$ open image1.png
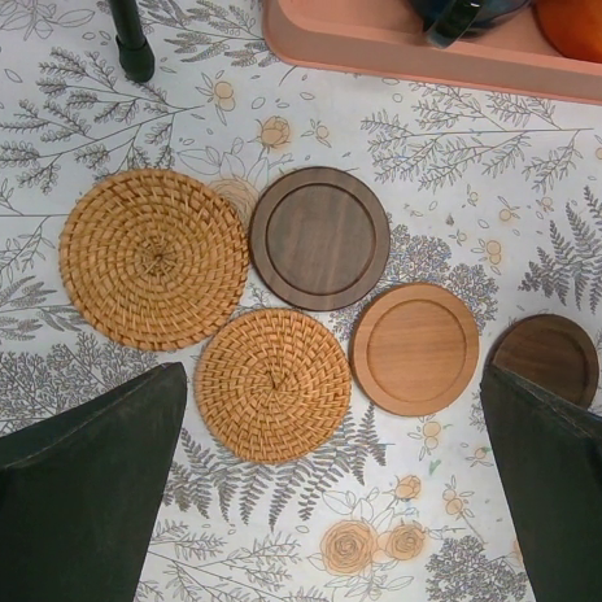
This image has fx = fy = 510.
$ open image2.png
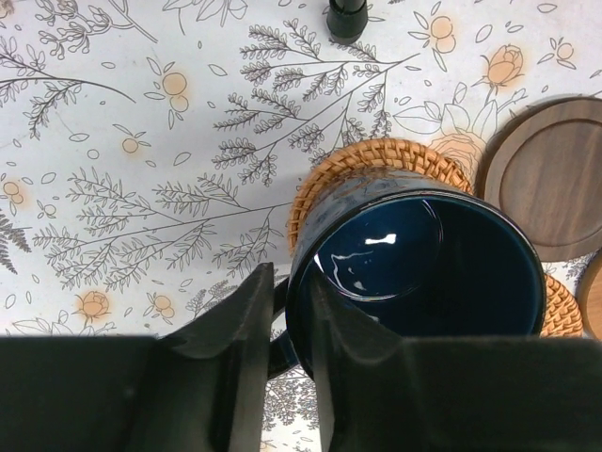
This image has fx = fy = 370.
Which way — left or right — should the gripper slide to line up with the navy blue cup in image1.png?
Right.
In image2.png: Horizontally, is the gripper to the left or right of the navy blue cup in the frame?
Left.
